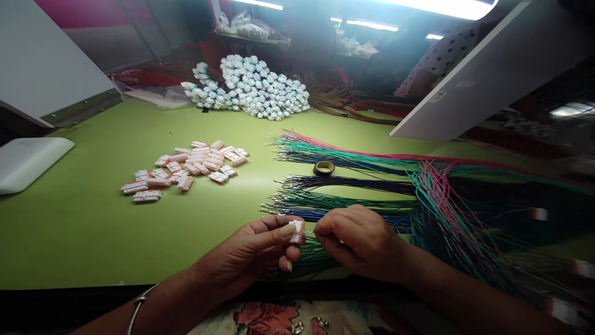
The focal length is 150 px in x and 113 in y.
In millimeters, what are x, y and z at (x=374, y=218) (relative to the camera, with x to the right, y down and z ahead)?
(82, 74, 167)

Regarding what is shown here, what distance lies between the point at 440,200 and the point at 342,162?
0.728 ft

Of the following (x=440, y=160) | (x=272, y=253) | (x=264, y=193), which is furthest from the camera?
(x=440, y=160)

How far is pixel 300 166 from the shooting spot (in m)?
0.348

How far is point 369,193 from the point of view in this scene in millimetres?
314

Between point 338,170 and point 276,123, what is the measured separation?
281mm

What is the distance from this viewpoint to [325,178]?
32.6 cm

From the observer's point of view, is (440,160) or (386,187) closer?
(386,187)

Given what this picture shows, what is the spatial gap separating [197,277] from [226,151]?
28.2 cm

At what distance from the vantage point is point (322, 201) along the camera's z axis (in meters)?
0.282

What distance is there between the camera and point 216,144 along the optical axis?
1.098 feet

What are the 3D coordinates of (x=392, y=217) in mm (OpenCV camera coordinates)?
(170, 121, 275)

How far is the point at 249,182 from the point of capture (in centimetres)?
29.6

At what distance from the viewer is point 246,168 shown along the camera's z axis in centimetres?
32.4

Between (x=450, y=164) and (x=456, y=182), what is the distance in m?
0.067

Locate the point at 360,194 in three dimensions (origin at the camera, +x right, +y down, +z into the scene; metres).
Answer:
(0.123, 0.071, 0.307)

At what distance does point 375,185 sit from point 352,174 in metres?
0.059

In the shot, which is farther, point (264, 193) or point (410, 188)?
point (410, 188)

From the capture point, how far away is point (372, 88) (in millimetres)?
1686

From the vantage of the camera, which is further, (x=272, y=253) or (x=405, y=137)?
(x=405, y=137)

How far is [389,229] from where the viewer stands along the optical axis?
0.529 ft

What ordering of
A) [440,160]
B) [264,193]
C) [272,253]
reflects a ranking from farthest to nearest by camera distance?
1. [440,160]
2. [264,193]
3. [272,253]

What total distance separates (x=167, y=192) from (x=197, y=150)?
126 mm
